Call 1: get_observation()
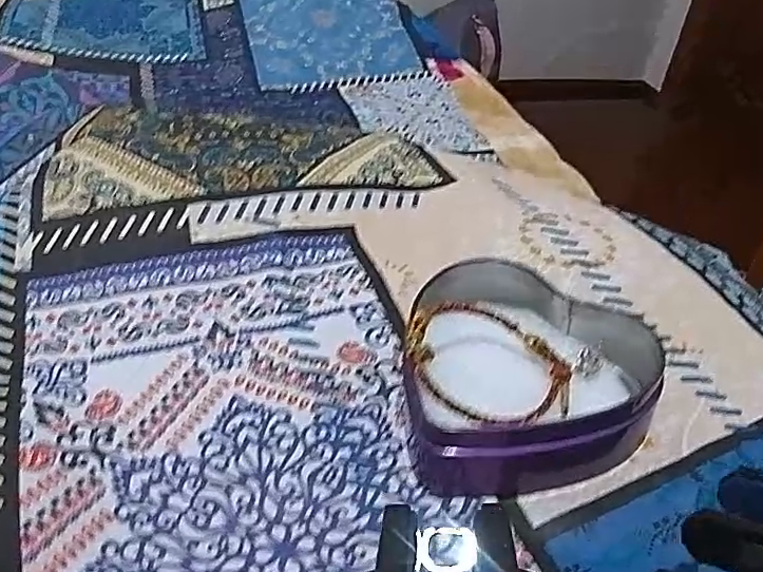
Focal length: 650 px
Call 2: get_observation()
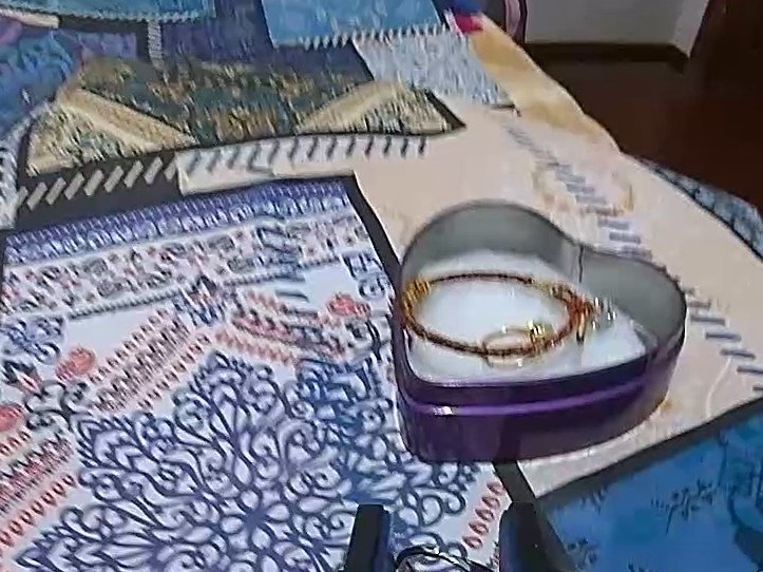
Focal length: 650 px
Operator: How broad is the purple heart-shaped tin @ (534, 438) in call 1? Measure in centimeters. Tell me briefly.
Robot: 9.5 cm wide.
